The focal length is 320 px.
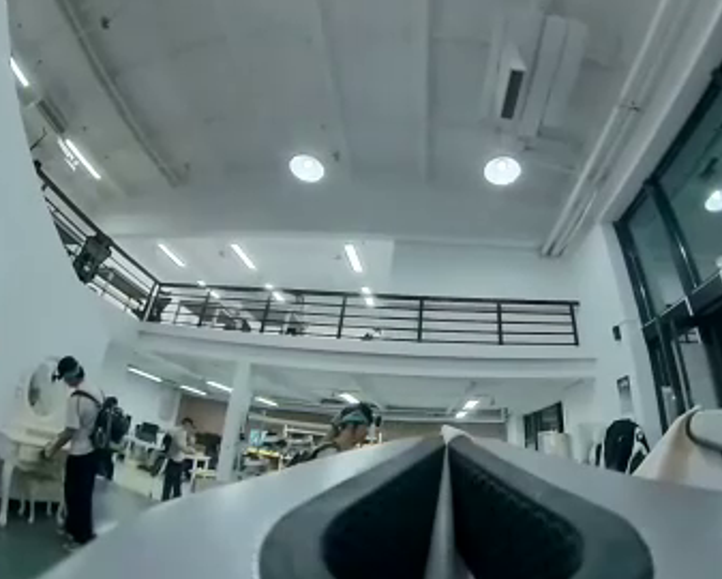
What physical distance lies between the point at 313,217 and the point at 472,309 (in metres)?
3.28

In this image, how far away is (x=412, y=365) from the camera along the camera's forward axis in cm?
446.4

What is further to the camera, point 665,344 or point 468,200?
point 468,200

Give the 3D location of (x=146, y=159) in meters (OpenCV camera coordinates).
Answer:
(-4.396, -2.505, 5.942)

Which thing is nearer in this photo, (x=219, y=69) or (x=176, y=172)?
(x=219, y=69)

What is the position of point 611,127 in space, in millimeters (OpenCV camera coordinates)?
(2812, -1921, 2753)

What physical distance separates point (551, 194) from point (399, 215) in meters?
2.76

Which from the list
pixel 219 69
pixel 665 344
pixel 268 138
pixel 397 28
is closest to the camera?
pixel 665 344

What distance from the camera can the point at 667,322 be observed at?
2.08 meters

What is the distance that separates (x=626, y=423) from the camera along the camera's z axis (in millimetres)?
2640

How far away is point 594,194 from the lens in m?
3.61

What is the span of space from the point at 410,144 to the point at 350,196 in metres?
1.48

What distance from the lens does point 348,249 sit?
7169mm

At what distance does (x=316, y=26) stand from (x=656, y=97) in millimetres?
4297

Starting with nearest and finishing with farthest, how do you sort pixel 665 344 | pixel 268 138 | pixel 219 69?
pixel 665 344
pixel 219 69
pixel 268 138

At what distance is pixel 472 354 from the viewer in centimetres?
430.0

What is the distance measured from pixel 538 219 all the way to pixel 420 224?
2.16 meters

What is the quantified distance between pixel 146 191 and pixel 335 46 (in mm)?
5346

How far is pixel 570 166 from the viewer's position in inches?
173.05

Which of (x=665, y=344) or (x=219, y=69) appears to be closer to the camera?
(x=665, y=344)

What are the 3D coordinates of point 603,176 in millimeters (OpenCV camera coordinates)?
(3186, -1546, 3398)

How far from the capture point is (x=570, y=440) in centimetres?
379.6

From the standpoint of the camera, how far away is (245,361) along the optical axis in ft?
16.02
